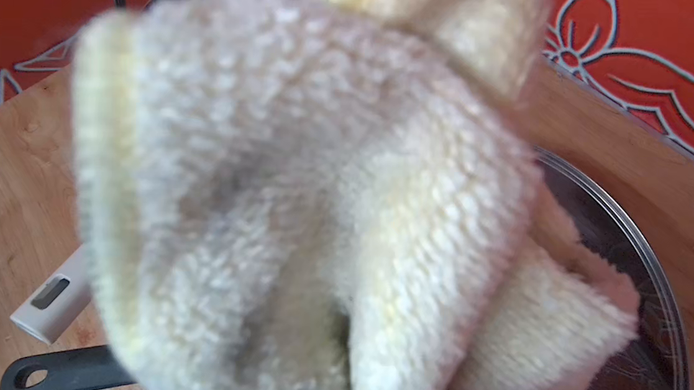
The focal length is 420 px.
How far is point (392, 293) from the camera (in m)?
0.066
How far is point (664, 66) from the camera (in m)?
0.461
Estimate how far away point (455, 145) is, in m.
0.059
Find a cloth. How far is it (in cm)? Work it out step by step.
Location: (315, 198)
Opposite edges: (89, 257), (532, 150)
Apparent size = √((532 - 89)² + (257 - 150)²) = 456 px
Actual size ≈ 6.4 cm
Depth = focal length · actual size / apparent size = 420 · 6.4 / 456 = 5.9 cm
